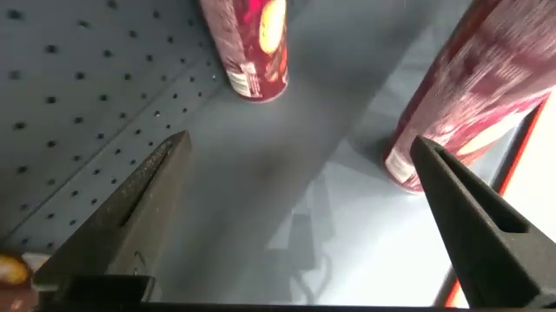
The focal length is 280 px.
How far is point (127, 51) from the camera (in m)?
0.216
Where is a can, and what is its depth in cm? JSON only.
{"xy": [246, 22], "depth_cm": 21.5}
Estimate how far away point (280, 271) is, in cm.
24.2
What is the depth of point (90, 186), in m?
0.259
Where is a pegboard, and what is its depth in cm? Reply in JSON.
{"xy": [110, 70], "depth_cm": 21.4}
